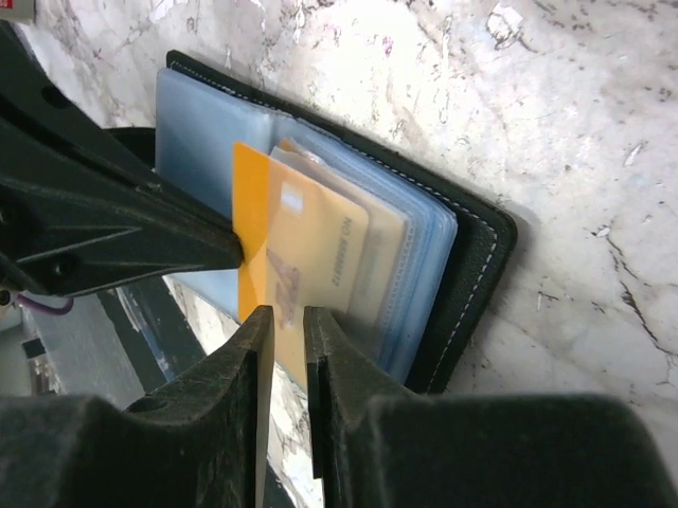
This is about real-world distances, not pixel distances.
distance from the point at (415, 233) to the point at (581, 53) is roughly 5cm
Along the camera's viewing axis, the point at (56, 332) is 58cm out.
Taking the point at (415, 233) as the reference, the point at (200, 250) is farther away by 4cm.
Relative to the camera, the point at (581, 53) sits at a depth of 9cm.
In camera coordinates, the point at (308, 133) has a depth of 14cm.
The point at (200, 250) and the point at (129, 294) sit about 19cm from each other.
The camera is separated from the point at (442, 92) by 11cm.
